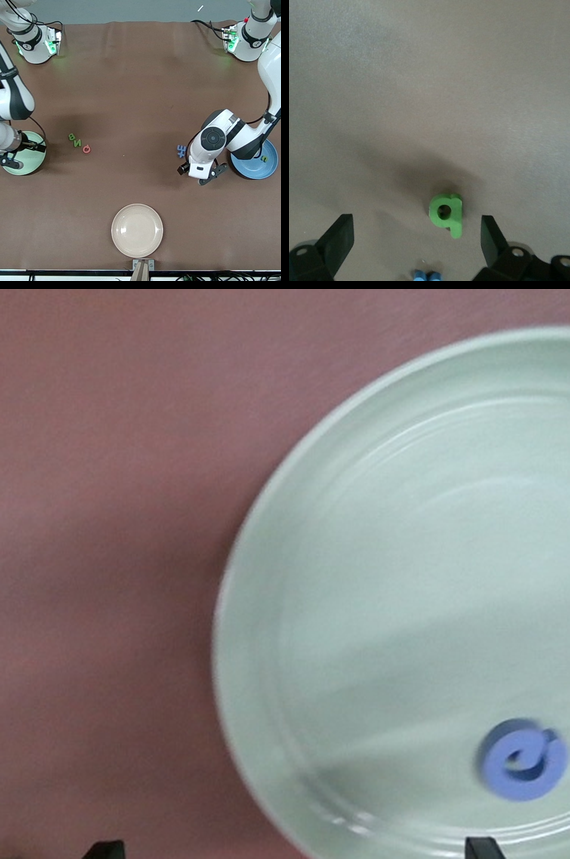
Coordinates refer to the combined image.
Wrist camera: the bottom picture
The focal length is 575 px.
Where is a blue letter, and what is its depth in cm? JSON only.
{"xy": [521, 757], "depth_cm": 21.2}
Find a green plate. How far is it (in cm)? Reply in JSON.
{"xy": [345, 622], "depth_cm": 19.9}
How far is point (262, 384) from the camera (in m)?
0.180
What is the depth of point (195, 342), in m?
0.176
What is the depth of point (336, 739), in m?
0.211
